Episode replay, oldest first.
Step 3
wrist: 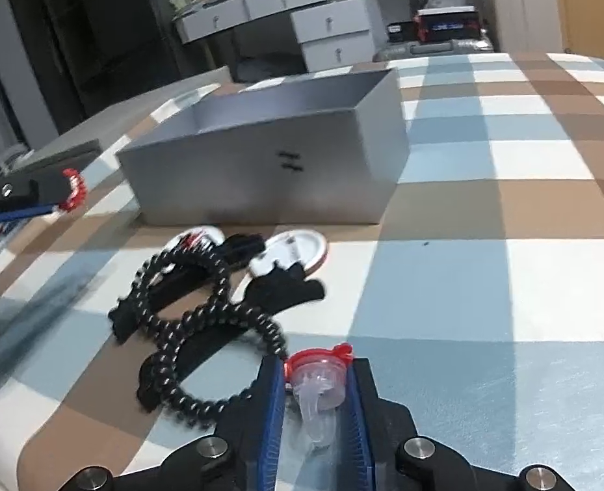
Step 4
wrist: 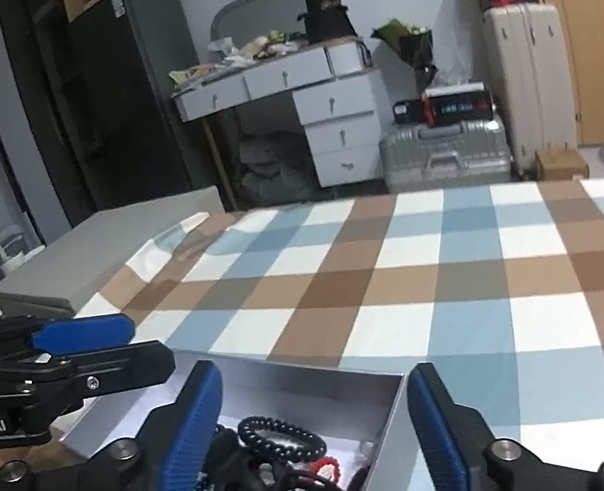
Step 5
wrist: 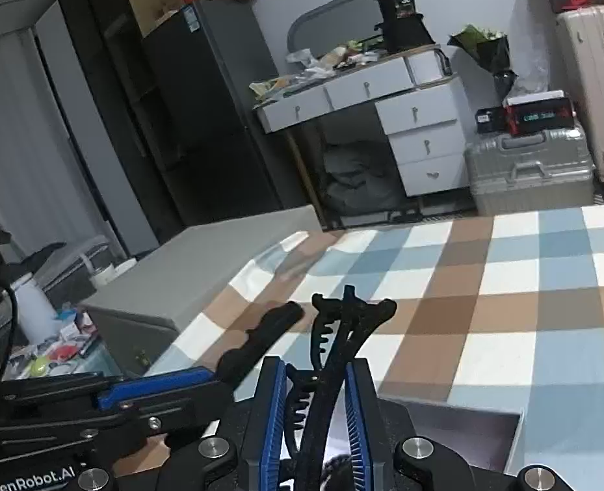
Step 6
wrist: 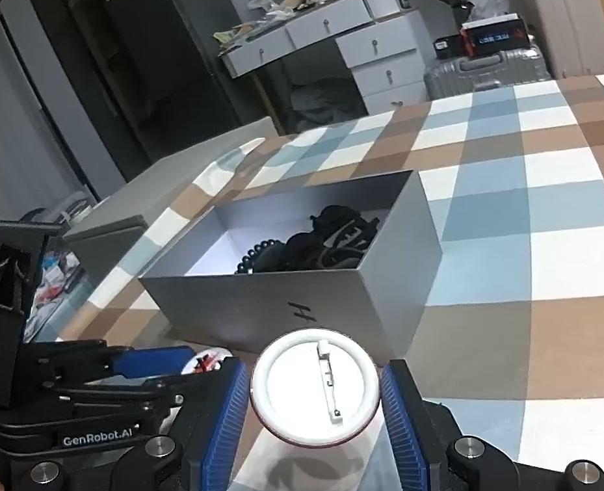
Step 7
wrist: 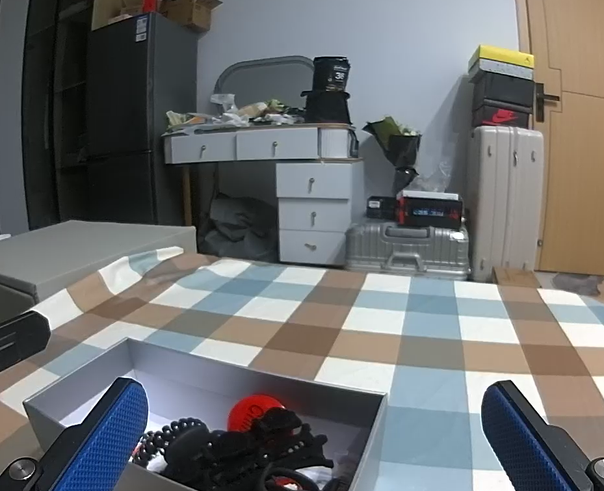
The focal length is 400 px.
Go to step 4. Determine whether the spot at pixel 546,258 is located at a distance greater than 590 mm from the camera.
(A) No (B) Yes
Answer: A
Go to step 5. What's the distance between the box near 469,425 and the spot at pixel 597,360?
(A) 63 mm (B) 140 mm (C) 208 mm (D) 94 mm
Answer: B
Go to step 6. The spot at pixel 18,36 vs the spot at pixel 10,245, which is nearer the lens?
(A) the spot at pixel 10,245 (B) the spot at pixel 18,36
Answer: A
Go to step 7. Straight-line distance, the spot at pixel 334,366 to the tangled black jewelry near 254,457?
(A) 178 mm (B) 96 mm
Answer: A
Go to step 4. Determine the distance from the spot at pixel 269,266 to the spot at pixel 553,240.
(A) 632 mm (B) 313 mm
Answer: B
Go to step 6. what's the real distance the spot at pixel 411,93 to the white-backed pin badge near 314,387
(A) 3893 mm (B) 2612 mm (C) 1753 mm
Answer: C
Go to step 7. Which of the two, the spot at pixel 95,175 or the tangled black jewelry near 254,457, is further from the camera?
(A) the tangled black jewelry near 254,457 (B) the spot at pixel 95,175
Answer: B
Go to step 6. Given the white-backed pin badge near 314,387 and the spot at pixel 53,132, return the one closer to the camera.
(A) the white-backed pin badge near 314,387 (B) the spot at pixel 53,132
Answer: A
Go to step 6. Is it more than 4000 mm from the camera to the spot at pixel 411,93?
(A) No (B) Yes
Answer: A
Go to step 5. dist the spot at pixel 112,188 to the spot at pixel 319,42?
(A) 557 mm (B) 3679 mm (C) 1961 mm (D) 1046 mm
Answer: C
